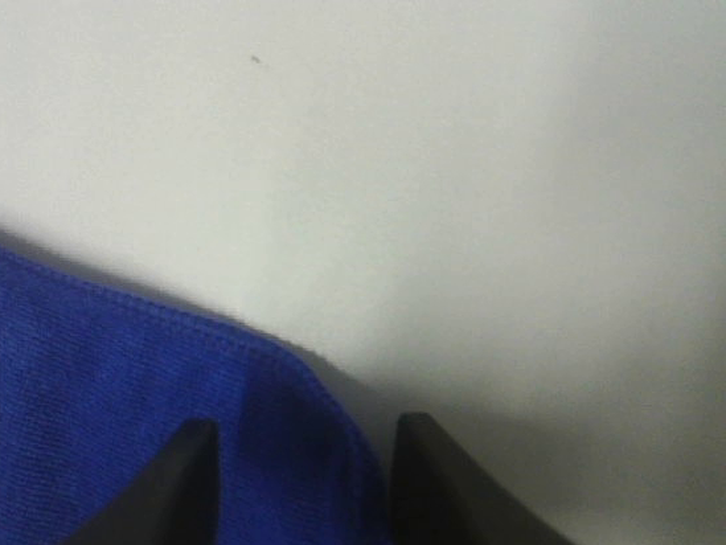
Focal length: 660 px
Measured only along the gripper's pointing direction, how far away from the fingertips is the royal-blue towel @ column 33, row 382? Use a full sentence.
For the fingertips to be even with the royal-blue towel, the arm must advance 3.4 centimetres.
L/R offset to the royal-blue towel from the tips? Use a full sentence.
The left/right displacement of the royal-blue towel relative to the tool tip is 6.0 centimetres left.
